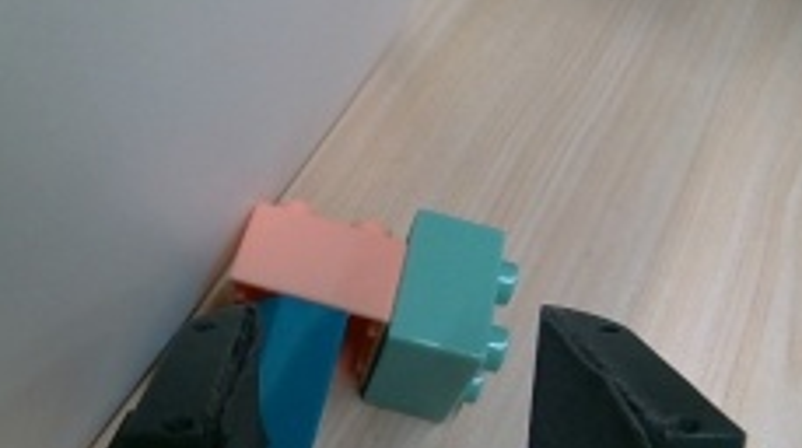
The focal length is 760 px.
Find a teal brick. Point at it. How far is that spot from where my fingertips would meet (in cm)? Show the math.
Where the fingertips would meet: at (400, 383), depth ~ 11.4 cm
Teal brick: at (443, 351), depth ~ 14.4 cm
Forward = object depth - fingertip depth = 14.4 - 11.4 = 3.0 cm
Right of the fingertips ~ 1.1 cm
Down from the fingertips ~ -0.4 cm
Distance = sqrt(forward**2 + right**2 + down**2) = sqrt(3.0**2 + 1.1**2 + (-0.4)**2) = 3.2 cm
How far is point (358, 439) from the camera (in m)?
0.166
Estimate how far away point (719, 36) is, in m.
0.246
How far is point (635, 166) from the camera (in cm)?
21.4
